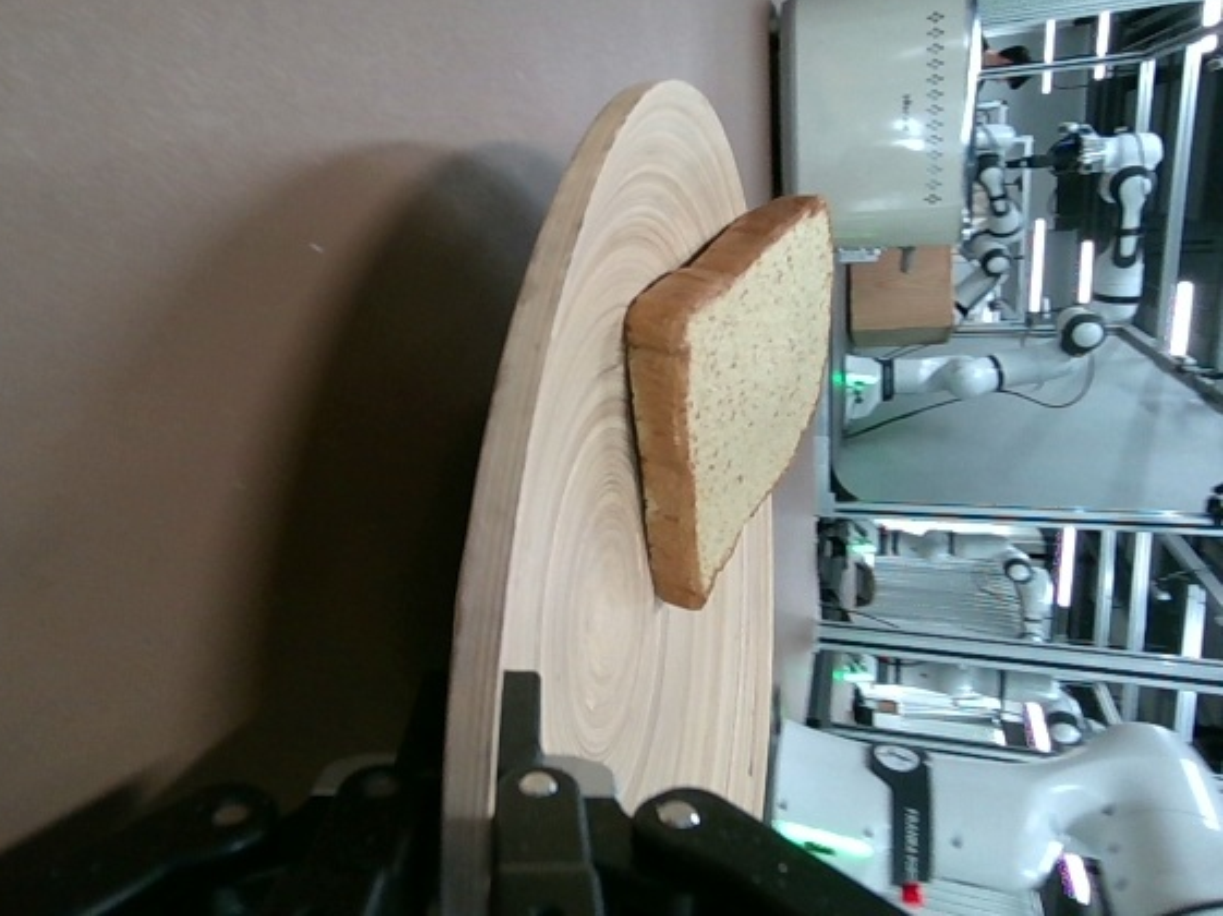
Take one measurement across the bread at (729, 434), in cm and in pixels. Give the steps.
True span: about 11.4 cm
Edges: (729, 227), (729, 557)
Span in the image = 557 - 227 = 330 px
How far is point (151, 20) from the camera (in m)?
0.12
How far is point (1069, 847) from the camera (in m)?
0.76
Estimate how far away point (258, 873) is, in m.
0.11
